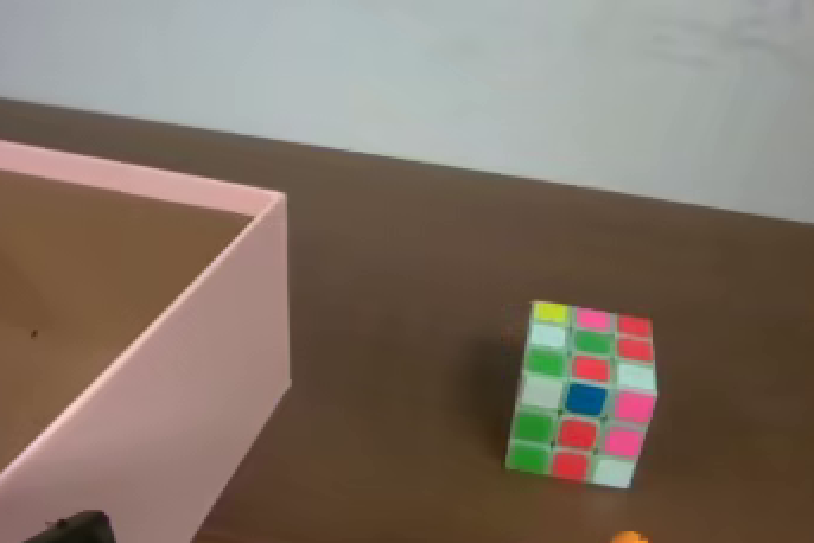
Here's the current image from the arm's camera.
How wide should I open the fingers to get around the cube at pixel column 587, row 390? Roughly is fine. Write numbers in words.
six centimetres

Give me the range from the camera to the cube at pixel column 587, row 390. Roughly is fine. Write numbers in words.
thirty-one centimetres

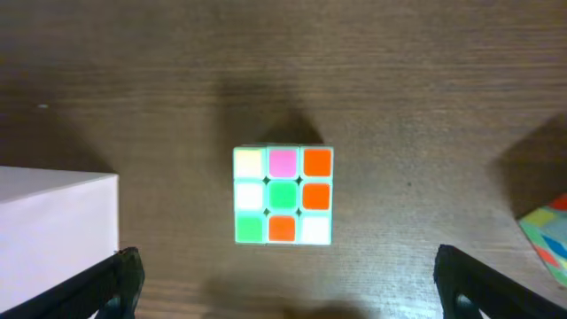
Give me the range from the camera to the cube at pixel column 282, row 172. Roughly is fine. Write numbers in words.
sixteen centimetres

